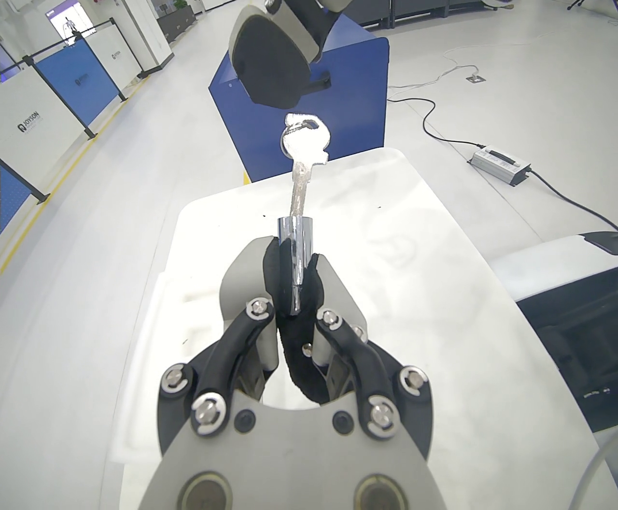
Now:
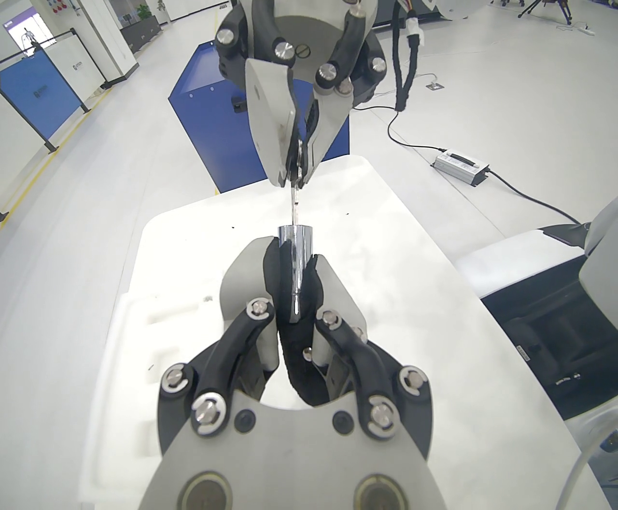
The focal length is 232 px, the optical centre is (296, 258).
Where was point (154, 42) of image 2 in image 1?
[189, 32]
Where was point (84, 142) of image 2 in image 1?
[122, 130]
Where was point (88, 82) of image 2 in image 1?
[126, 71]
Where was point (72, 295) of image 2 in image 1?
[107, 274]
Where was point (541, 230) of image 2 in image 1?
[582, 236]
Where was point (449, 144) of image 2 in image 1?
[488, 140]
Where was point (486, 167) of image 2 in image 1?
[528, 166]
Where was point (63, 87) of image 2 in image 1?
[102, 76]
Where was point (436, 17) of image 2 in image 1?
[479, 6]
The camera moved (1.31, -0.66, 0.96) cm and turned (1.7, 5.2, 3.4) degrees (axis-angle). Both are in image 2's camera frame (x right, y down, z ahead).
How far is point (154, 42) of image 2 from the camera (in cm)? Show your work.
Match in image 1: (189, 32)
Lens distortion: too large to triangulate
Depth by eye ≈ 564.5 cm
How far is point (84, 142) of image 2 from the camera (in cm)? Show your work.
Match in image 1: (122, 130)
Lens distortion: too large to triangulate
Depth by eye ≈ 291.5 cm
